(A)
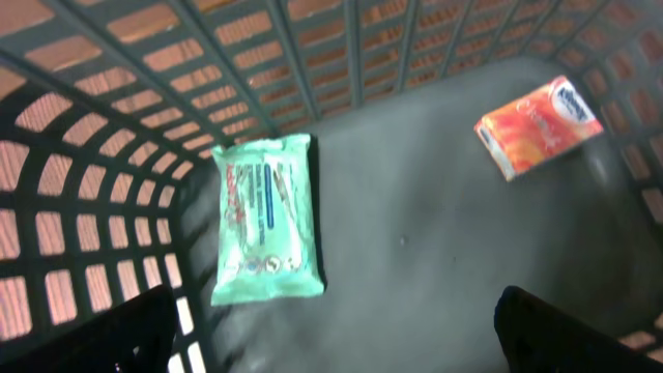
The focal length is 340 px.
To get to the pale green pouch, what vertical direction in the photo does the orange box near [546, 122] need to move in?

down

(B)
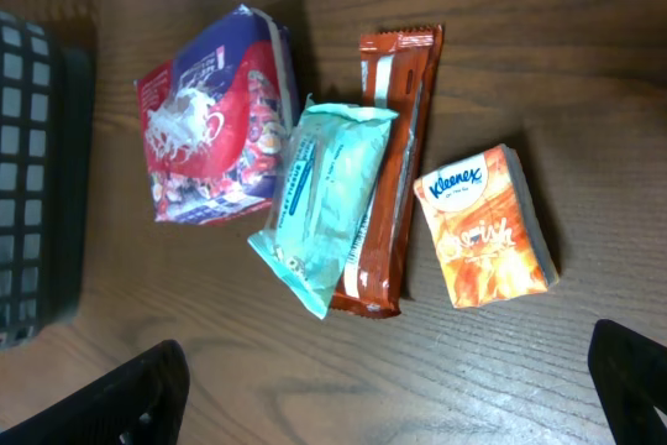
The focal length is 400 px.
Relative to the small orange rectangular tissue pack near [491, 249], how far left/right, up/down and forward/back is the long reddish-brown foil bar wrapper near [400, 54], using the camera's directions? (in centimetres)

left 4.2 cm, then up 11.2 cm, then forward 4.2 cm

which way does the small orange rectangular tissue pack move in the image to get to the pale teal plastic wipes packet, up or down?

up

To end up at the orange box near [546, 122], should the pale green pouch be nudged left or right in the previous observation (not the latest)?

right

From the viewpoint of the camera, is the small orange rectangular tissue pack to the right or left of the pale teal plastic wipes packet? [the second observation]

right

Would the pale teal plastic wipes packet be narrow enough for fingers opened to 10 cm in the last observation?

yes

